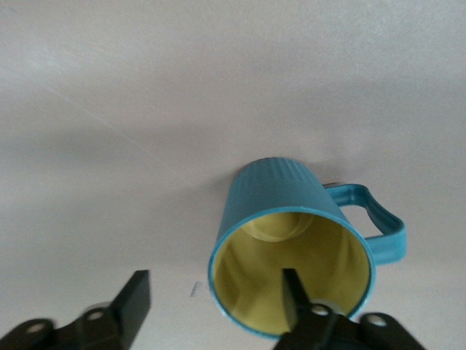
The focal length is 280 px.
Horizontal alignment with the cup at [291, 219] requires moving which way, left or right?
The cup at [291, 219]? right.
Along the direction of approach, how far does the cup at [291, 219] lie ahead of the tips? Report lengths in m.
0.061 m ahead.
